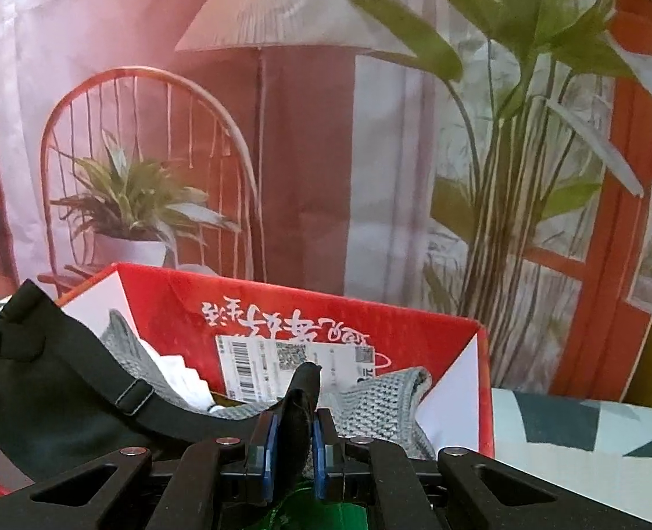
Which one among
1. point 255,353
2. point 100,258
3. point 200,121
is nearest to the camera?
point 255,353

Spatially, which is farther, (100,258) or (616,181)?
(100,258)

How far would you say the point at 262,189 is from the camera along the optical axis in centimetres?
53.5

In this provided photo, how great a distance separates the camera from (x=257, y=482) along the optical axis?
0.081 meters

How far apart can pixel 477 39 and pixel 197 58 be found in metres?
0.328

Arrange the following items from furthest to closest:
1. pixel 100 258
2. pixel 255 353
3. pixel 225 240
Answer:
1. pixel 100 258
2. pixel 225 240
3. pixel 255 353

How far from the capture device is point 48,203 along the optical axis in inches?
25.66

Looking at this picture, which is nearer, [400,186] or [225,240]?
[400,186]

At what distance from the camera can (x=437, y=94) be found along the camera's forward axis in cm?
43.9

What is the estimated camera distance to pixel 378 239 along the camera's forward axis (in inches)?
20.63

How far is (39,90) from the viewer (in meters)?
0.573

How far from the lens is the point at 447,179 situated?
0.473 m

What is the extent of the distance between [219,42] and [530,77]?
1.164 ft

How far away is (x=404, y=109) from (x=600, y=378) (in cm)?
41.7

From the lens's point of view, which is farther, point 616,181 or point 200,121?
point 200,121

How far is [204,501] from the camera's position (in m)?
0.064

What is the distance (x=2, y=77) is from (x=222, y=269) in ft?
1.882

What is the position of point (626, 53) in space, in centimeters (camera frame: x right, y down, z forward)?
(32.6, -24.2, 35.1)

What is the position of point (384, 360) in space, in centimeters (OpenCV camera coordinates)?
(4.2, 6.8, 30.8)

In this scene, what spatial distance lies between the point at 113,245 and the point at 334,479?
648 mm

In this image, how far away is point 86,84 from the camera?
54.5 centimetres

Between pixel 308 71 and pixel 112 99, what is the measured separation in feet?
0.960

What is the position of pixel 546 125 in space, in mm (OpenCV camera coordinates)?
(237, -156, 413)
